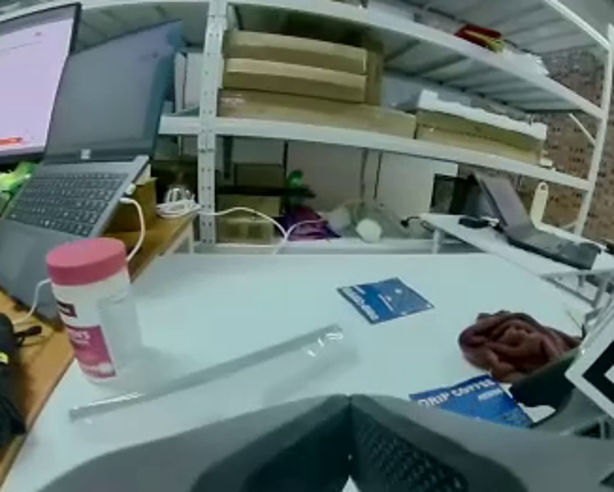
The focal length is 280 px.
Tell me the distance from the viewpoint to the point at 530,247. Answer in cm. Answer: 78.9 centimetres
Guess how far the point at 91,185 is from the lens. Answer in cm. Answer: 39.5 centimetres
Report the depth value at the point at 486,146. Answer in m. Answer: 1.172 metres
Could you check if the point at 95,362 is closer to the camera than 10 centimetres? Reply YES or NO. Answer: NO
